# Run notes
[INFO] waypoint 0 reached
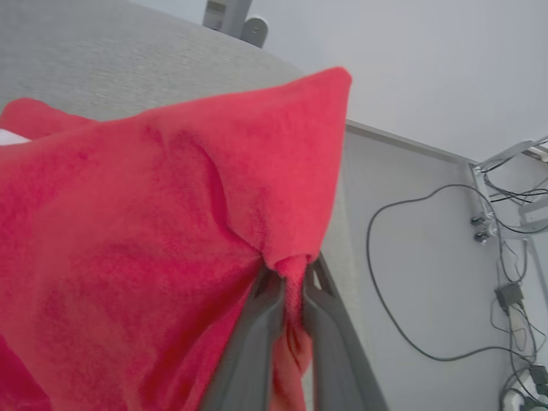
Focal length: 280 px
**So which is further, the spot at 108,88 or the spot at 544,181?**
The spot at 544,181.

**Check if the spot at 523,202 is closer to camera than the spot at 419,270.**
Nope.

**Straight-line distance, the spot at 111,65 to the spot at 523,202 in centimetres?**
Approximately 113.4 cm.

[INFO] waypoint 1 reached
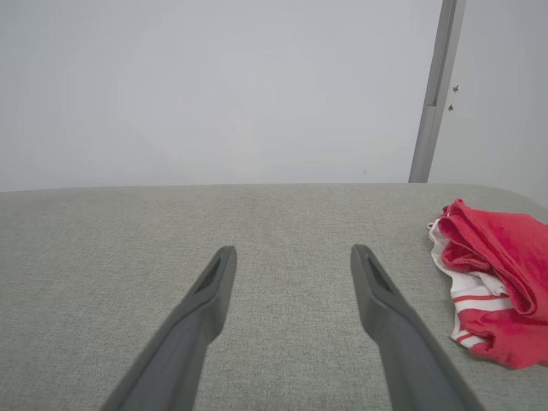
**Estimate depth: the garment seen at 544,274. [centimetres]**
Approximately 20.0 cm.

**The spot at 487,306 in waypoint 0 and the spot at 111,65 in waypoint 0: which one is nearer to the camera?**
The spot at 111,65 in waypoint 0.

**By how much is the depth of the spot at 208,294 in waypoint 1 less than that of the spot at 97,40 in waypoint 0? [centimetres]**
17.9 cm.

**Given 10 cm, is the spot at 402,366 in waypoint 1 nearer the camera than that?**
Yep.

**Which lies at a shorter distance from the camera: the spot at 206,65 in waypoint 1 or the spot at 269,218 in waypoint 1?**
The spot at 269,218 in waypoint 1.

